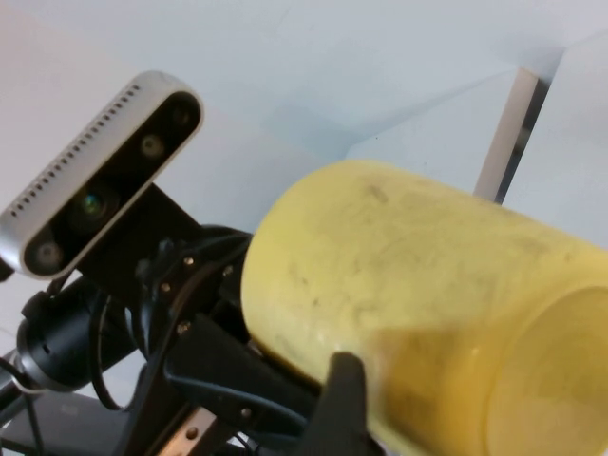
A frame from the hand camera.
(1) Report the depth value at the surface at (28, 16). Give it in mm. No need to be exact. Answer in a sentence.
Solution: It's about 1222 mm away.
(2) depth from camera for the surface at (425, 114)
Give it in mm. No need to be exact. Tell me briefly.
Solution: 987 mm from the camera.
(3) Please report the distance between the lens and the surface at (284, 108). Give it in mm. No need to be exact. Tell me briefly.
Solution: Roughly 1250 mm from the viewpoint.
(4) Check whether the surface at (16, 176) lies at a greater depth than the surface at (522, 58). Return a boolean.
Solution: True
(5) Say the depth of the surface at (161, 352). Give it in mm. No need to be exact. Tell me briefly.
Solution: About 187 mm from the camera.
